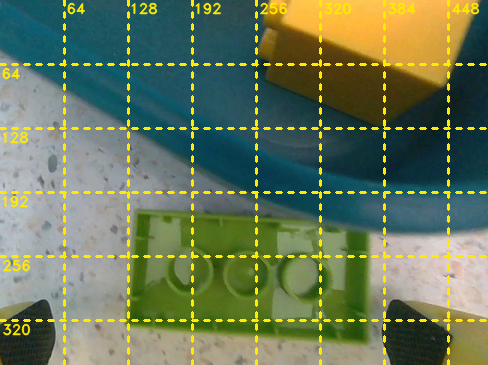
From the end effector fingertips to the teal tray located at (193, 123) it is 68 millimeters.
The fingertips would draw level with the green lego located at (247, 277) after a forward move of 5 millimeters.
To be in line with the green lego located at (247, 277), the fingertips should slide 8 millimeters to the right.
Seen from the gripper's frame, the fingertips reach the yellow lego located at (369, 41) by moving 33 millimeters to the right, 69 millimeters up and 13 millimeters forward.
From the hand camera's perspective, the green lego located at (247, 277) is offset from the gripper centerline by 10 millimeters up.
